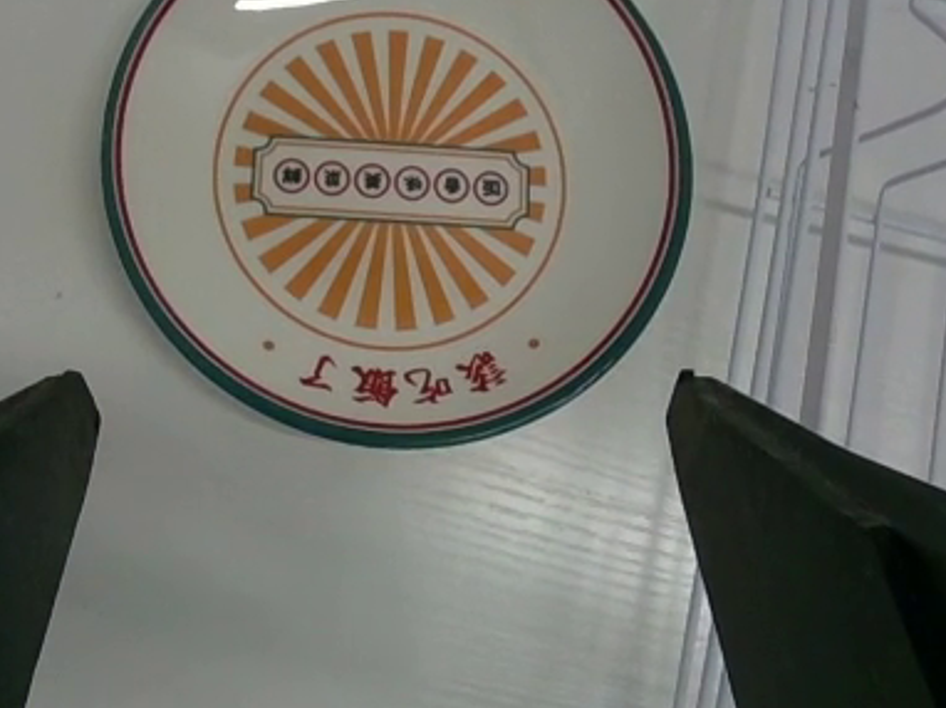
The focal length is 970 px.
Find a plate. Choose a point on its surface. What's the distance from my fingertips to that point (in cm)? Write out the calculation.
Where the fingertips would meet: at (376, 398), depth ≈ 14.9 cm
Plate: at (397, 152), depth ≈ 34.5 cm
Ahead = object depth − fingertip depth = 34.5 − 14.9 = 19.6 cm
Right of the fingertips ≈ -0.1 cm
Down from the fingertips ≈ -6.3 cm
Distance = √(ahead² + right² + down²) = √(19.6² + (-0.1)² + (-6.3)²) = 20.6 cm
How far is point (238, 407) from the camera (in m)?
0.325
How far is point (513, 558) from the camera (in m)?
0.325
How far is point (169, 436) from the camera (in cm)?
32.1
